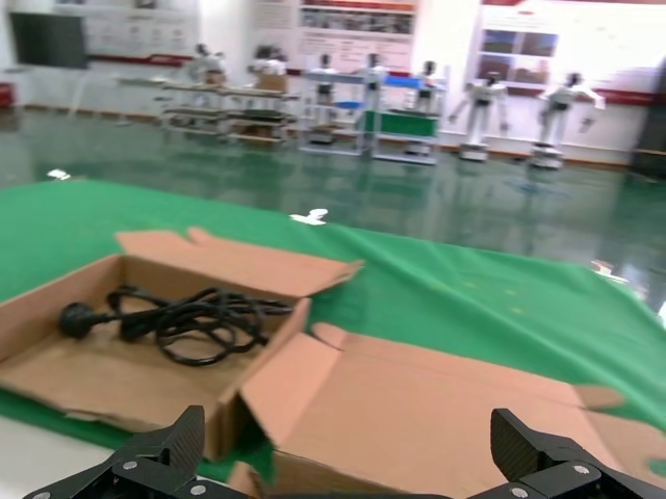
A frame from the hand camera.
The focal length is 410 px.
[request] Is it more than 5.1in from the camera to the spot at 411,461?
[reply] Yes.
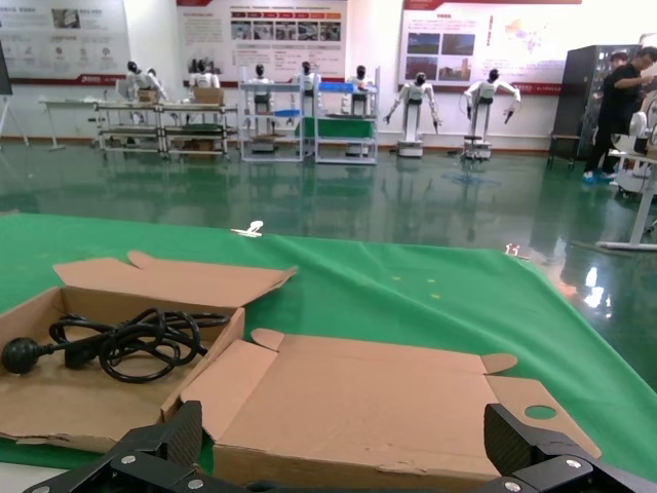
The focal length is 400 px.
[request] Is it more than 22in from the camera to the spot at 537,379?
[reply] No.
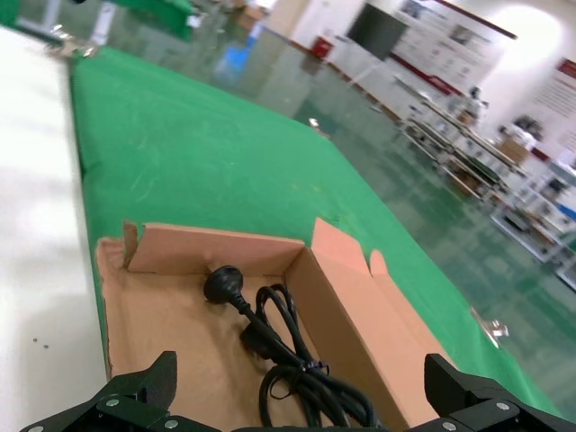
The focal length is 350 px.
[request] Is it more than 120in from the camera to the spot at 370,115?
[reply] Yes.
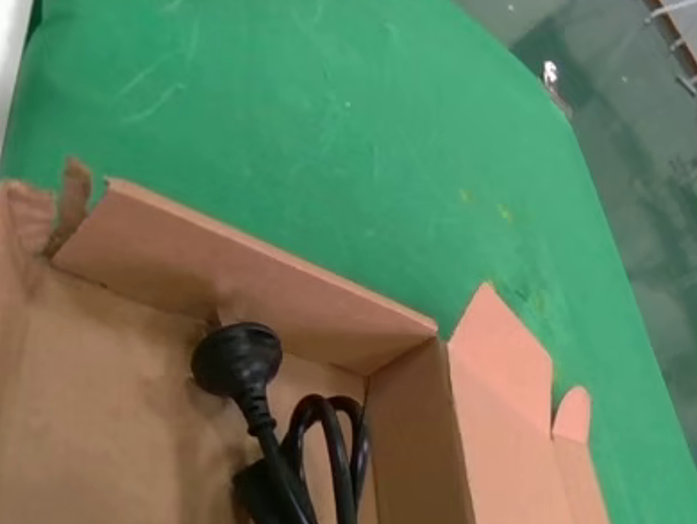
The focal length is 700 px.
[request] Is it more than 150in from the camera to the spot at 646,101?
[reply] Yes.
